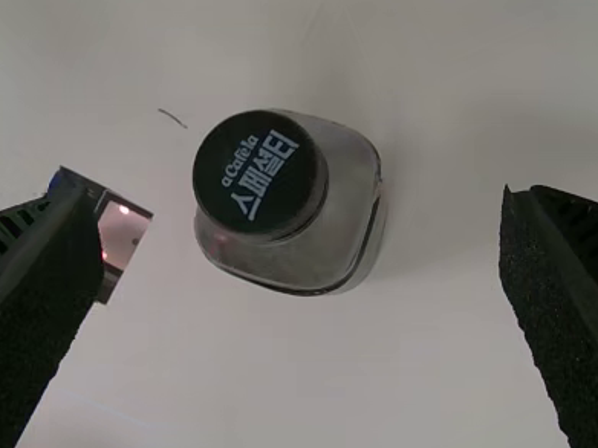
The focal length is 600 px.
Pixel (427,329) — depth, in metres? Estimated at 0.324 metres.
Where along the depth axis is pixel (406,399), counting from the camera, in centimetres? Depth: 32.2 centimetres.
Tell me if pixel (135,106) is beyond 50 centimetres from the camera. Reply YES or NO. NO
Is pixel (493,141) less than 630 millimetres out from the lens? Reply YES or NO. YES
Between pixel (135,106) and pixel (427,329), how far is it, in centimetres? About 21.9 centimetres, straight-line.
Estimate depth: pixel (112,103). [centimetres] Looks like 37.7 centimetres.
